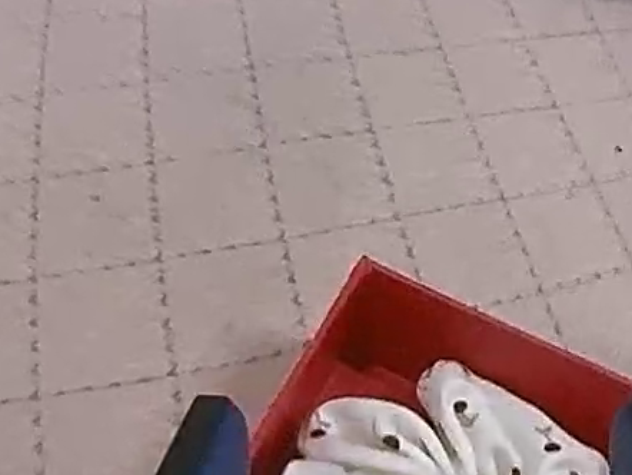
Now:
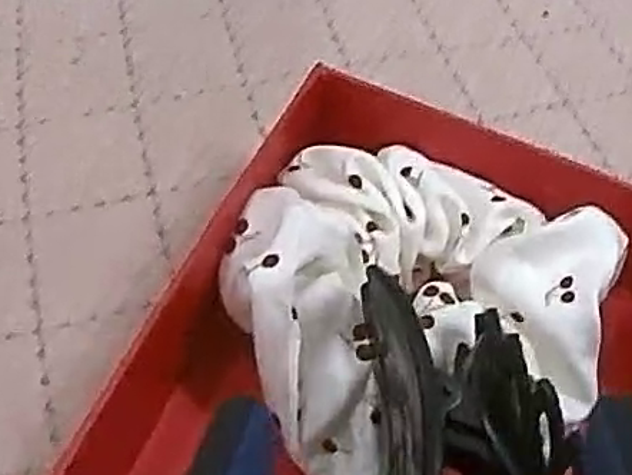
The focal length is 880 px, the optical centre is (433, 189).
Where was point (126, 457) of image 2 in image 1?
out of view
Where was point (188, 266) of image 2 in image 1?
out of view
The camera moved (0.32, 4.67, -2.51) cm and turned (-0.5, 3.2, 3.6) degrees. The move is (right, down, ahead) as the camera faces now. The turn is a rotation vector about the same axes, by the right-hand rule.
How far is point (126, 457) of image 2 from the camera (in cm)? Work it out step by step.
In image 1: out of view, so can't triangulate
Depth by eye ≈ 16.0 cm
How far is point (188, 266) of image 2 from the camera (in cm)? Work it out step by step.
In image 1: out of view, so can't triangulate
Depth by eye ≈ 16.6 cm
